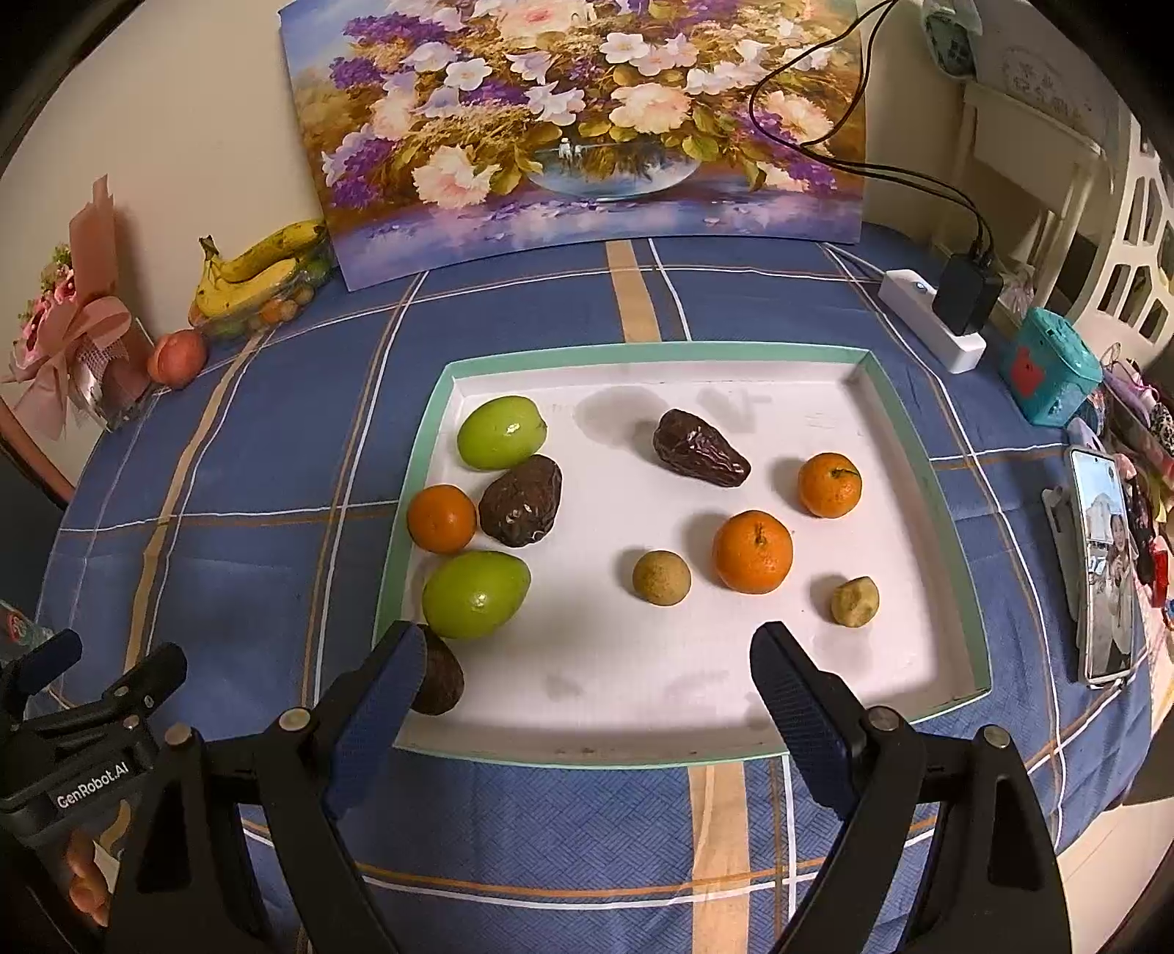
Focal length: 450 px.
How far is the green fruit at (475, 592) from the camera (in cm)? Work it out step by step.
Real size ≈ 3.7 cm
Edge pixels: (454, 558), (497, 627)
Apparent size = √((497 − 454)² + (627 − 558)²) = 81 px
Depth = focal length × real size / apparent size = 450 × 3.7 / 81 = 20.6 cm
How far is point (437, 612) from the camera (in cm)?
18.7
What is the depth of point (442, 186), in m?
0.35
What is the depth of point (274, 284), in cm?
37.5
